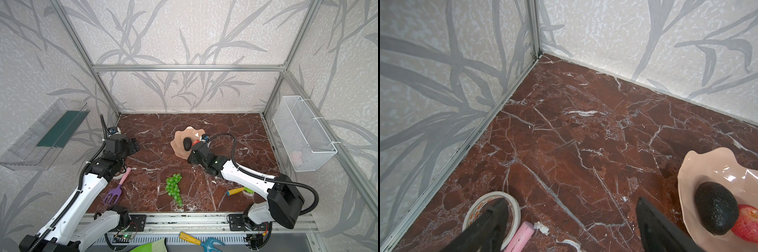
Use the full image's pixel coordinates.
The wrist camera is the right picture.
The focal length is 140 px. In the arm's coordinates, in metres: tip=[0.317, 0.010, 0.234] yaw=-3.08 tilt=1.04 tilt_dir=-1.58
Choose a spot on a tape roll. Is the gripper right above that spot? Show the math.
Tape roll: pixel (516, 213)
Spot straight below the gripper: (557, 218)
Gap right in the image ~ -0.077 m
Gap up in the image ~ 0.007 m
Image right, in the arm's axes = (cos(yaw), sin(yaw)) = (cos(-3.08), sin(-3.08)) = (-0.998, -0.062)
Image up, in the arm's axes = (-sin(yaw), cos(yaw)) = (0.062, -0.998)
Move = gap right * image right + gap up * image up = -0.077 * (-0.998, -0.062) + 0.007 * (0.062, -0.998) = (0.077, -0.002) m
New position = tip + move = (0.317, 0.010) + (0.077, -0.002) = (0.394, 0.008) m
Distance to move = sqrt(0.077**2 + (-0.002)**2) = 0.077 m
Lined up (within 0.02 m)? 0.077 >= 0.02, so no
